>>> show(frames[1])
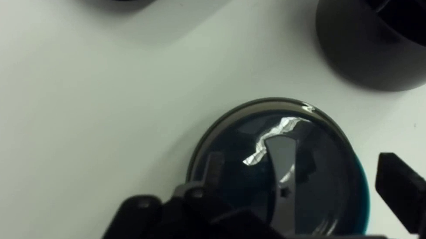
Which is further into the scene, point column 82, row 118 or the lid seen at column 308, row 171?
point column 82, row 118
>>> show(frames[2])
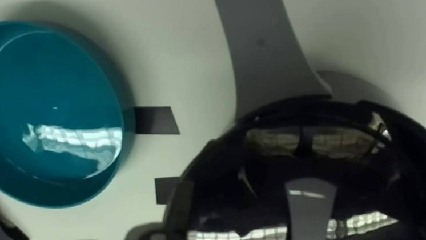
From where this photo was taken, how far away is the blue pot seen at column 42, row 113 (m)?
0.273 m
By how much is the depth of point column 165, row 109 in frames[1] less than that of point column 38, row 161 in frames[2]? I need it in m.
0.048 m
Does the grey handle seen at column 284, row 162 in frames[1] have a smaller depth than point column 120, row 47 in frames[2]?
yes
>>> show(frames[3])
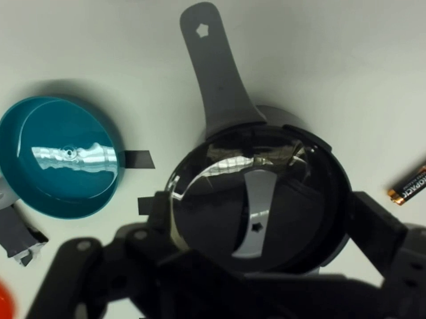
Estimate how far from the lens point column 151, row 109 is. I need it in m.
0.276 m
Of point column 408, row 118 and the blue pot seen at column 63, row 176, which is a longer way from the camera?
the blue pot seen at column 63, row 176
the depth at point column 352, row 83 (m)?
0.256 m
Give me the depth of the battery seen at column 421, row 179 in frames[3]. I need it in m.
0.266 m
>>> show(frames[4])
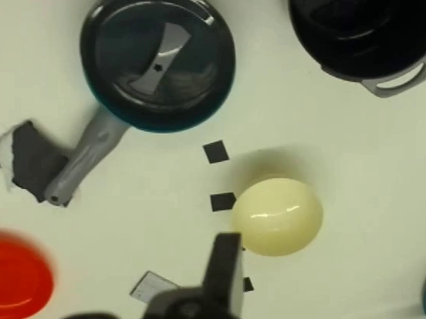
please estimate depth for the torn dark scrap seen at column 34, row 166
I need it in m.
0.493 m
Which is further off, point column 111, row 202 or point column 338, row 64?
point column 111, row 202
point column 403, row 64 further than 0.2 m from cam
yes
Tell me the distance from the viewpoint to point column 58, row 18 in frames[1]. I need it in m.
0.254 m
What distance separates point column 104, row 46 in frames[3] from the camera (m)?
0.260 m
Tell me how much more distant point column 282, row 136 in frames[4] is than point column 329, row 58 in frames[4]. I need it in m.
0.089 m
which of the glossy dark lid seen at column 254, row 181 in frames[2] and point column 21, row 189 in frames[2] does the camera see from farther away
point column 21, row 189 in frames[2]
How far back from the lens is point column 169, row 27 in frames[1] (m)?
0.251 m
